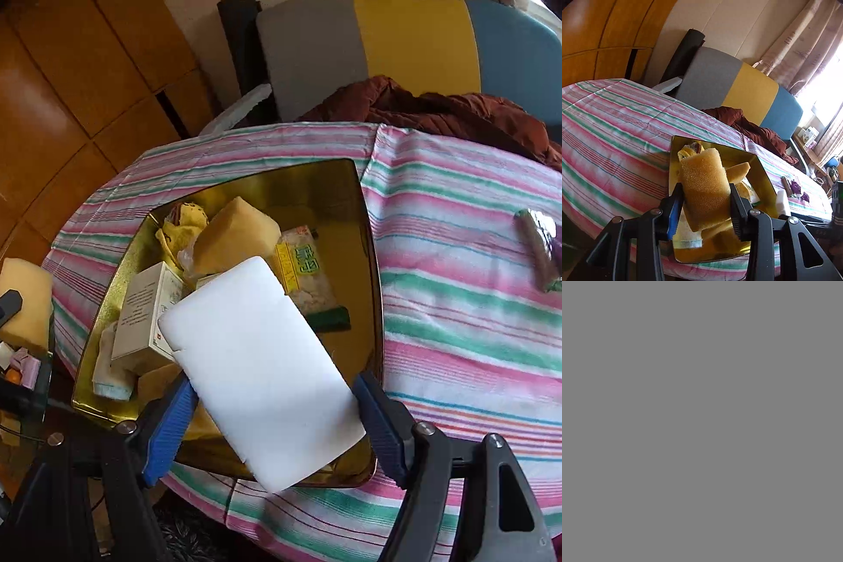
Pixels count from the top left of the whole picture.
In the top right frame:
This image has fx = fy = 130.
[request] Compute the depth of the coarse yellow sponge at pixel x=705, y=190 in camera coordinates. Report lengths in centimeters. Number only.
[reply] 9.7
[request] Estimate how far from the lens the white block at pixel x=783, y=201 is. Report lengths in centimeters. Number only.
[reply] 18.9
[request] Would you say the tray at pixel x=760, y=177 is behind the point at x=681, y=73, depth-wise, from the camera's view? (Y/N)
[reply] N
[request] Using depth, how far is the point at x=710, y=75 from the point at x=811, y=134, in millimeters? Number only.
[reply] 1264
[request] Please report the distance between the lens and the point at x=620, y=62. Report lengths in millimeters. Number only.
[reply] 740
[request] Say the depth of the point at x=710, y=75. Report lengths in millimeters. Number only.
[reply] 968
